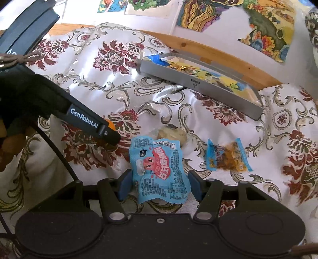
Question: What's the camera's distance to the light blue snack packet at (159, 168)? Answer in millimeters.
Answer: 140 millimeters

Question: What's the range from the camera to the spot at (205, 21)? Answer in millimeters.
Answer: 499 millimeters

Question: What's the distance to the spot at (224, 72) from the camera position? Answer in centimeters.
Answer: 51.1 centimeters

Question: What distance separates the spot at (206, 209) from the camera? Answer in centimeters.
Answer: 6.1 centimeters

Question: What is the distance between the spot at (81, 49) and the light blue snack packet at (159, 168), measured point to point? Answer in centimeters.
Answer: 44.5 centimeters

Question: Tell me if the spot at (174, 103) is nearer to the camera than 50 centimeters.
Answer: yes

